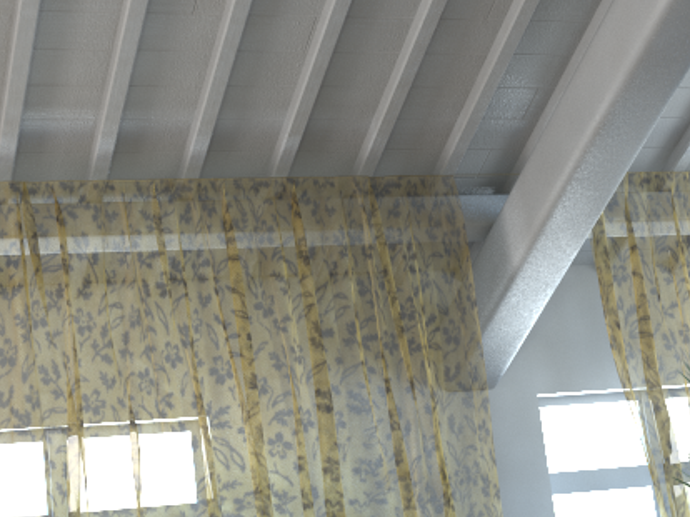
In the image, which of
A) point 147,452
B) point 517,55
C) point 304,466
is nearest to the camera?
point 517,55

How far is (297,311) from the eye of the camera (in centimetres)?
1242

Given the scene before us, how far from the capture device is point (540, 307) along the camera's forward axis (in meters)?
7.32

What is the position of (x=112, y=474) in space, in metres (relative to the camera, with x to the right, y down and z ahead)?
(-1.82, 1.69, 11.48)

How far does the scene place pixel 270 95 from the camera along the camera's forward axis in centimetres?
646

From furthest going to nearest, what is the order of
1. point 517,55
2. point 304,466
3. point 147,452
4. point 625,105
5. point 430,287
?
point 304,466
point 430,287
point 147,452
point 517,55
point 625,105

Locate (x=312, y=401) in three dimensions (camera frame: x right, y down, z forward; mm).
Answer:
(-270, 1161, 12082)

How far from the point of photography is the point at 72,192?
12.1m

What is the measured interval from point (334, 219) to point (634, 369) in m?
3.05

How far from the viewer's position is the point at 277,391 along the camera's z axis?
39.8ft

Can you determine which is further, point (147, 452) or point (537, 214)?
point (147, 452)

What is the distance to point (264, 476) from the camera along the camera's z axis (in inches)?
617

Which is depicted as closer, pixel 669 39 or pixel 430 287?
pixel 669 39

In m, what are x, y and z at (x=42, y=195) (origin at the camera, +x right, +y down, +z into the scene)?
(-2.51, -0.52, 12.11)

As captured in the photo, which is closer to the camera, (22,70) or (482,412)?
(22,70)

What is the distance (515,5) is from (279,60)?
1041 mm

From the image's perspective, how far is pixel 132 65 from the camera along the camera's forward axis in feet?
19.7

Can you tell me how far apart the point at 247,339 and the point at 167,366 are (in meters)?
4.77

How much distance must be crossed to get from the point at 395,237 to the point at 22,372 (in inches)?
129

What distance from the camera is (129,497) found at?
38.3 feet

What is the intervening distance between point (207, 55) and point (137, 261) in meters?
5.16

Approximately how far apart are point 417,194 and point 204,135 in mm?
6484

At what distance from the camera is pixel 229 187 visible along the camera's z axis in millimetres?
12377
